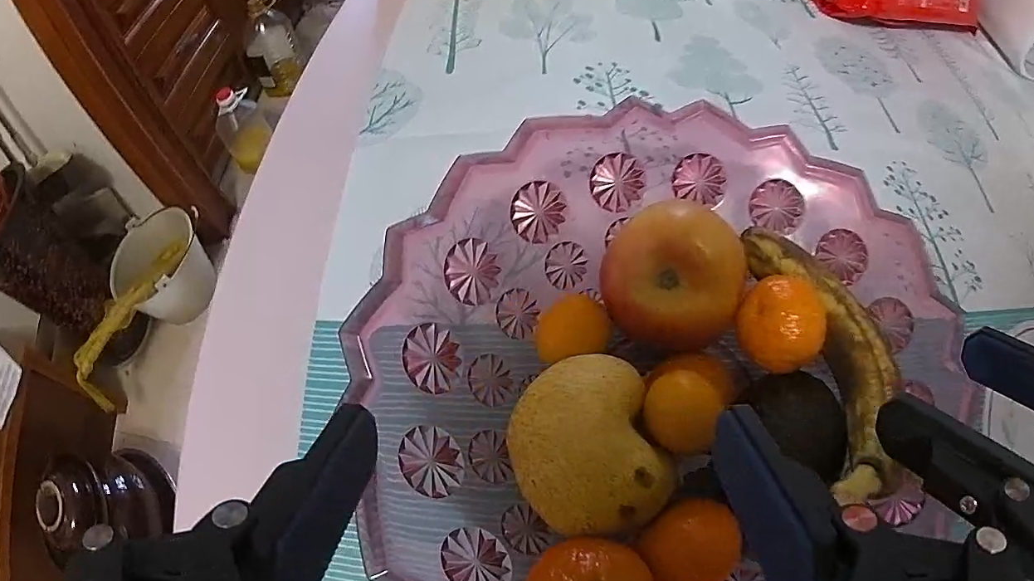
Does the dark avocado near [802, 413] need to move down or up in the image so that it reaches the apple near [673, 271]? Up
With the gripper camera view in mind, would the apple be wider than 0.12 metres? Yes or no? No
